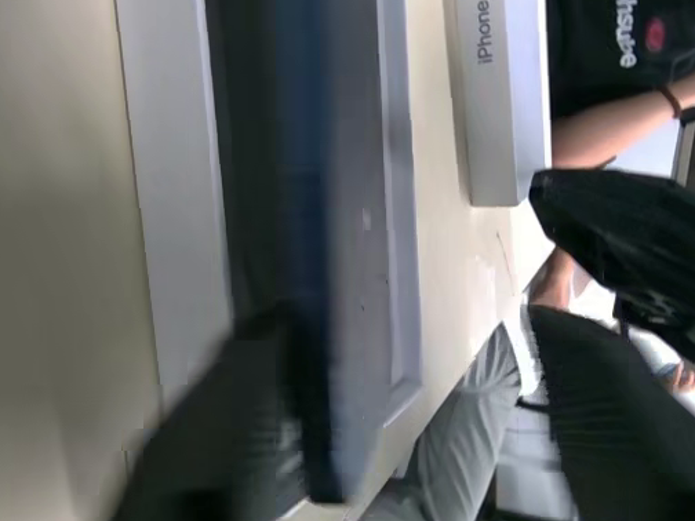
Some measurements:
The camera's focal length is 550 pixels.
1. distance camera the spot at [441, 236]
271 mm.
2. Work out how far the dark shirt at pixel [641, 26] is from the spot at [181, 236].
954 mm.
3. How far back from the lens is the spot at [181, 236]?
106 mm.
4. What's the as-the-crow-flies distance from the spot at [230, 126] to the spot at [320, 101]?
16 mm.
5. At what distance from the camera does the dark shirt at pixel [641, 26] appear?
838 mm.
